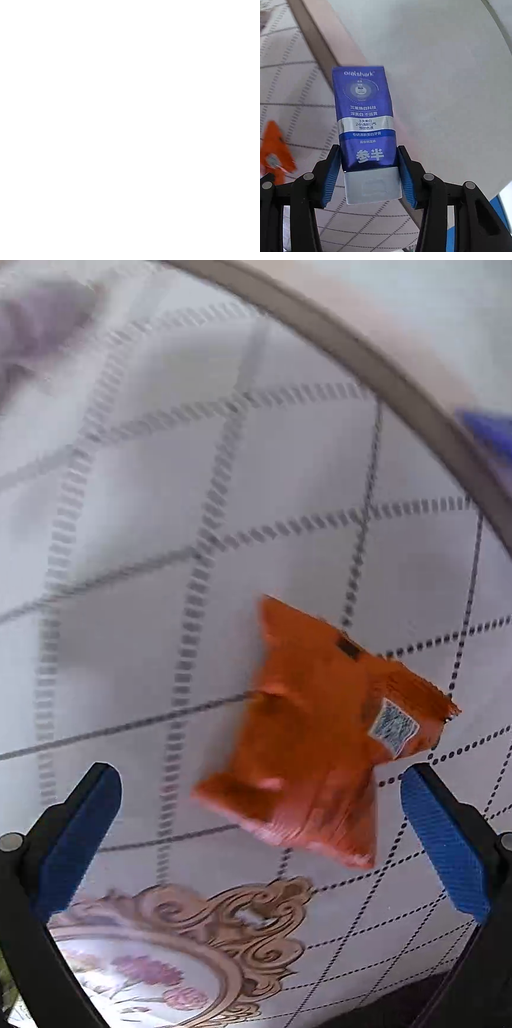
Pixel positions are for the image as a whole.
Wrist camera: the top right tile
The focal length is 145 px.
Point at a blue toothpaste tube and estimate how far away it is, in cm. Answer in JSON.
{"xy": [364, 116], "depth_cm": 11.3}
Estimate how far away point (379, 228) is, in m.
0.202
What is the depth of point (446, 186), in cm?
6.9
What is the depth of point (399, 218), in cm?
19.7
